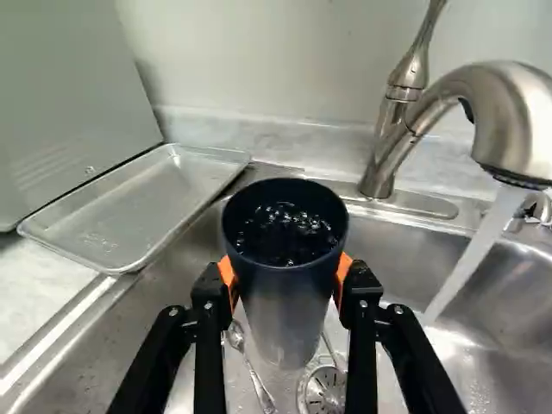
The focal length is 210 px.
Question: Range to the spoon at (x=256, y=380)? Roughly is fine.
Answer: It's 13 in away.

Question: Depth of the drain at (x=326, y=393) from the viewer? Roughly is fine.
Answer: It's roughly 13 in from the lens.

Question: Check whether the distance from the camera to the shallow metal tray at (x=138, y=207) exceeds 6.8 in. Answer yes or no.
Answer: yes

